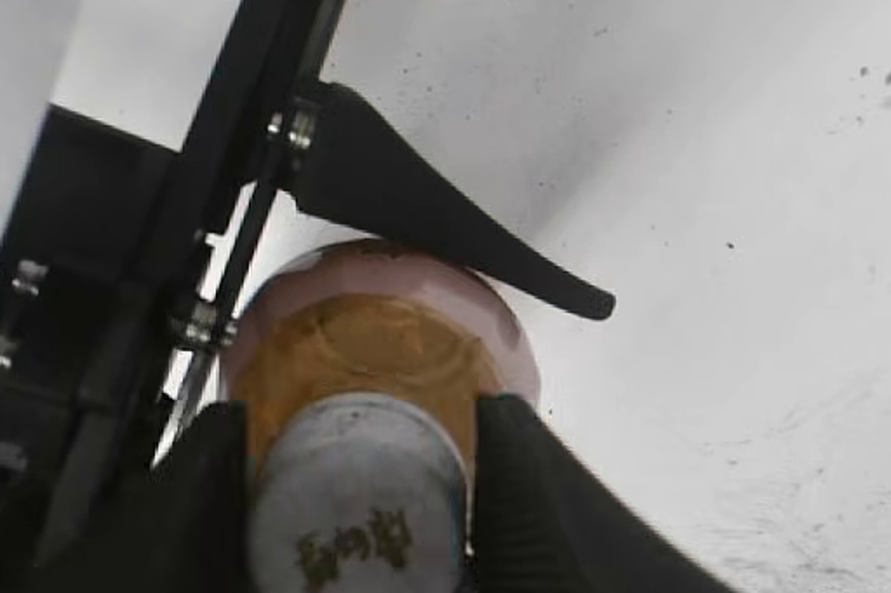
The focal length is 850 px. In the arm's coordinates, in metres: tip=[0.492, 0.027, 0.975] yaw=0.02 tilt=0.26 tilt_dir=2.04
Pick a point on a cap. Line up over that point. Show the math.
Cap: at (359, 541)
Spot straight below the gripper: (363, 462)
Offset right in the picture: about 0.001 m
Offset up in the picture: about -0.003 m
Picture right, in the arm's axes = (cos(yaw), sin(yaw)) = (cos(0.02), sin(0.02)) = (1.000, 0.020)
Picture up, in the arm's axes = (-sin(yaw), cos(yaw)) = (-0.020, 1.000)
Move = offset right * picture right + offset up * picture up = 0.001 * (1.000, 0.020) + (-0.003) * (-0.020, 1.000) = (0.001, -0.003) m
New position = tip + move = (0.492, 0.027) + (0.001, -0.003) = (0.493, 0.024) m
Distance to move = sqrt(0.001^2 + (-0.003)^2) = 0.003 m
Lined up to begin with (within 0.02 m)? 0.003 < 0.02, so yes
